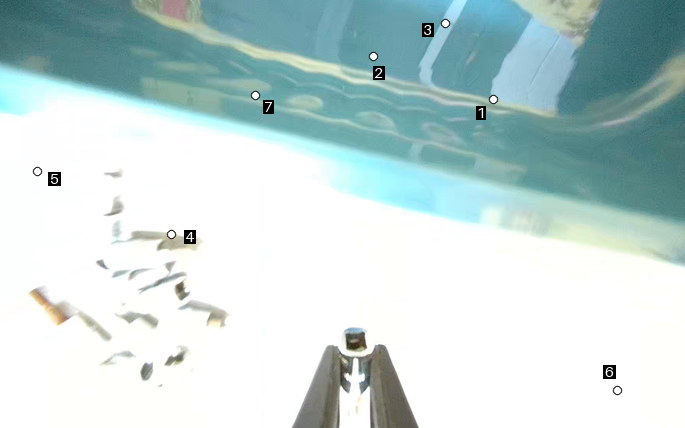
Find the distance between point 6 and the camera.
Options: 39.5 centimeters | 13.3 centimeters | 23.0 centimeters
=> 13.3 centimeters
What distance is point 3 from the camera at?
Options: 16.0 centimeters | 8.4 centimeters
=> 8.4 centimeters
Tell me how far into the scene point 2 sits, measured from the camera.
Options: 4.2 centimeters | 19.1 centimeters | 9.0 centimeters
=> 9.0 centimeters
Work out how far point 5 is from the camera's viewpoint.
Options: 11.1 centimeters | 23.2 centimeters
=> 11.1 centimeters
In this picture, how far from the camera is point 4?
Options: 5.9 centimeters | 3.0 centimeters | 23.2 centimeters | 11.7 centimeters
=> 11.7 centimeters
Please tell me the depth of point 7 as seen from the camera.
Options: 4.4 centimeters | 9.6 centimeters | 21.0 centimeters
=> 9.6 centimeters
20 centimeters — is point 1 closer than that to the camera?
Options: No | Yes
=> Yes
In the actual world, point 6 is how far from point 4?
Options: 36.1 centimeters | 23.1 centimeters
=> 23.1 centimeters
